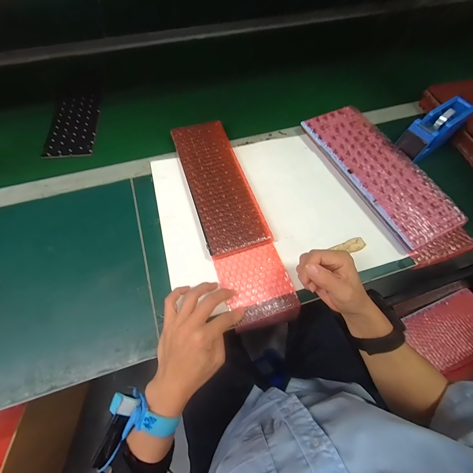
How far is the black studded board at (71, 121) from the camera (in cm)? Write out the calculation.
Endpoints: (85, 76), (68, 157)
Real size ~ 17.8 cm
Apparent size = sqrt((85 - 68)**2 + (157 - 76)**2) = 83 px
Focal length ~ 240 px
Depth = focal length * real size / apparent size = 240 * 17.8 / 83 = 51.5 cm
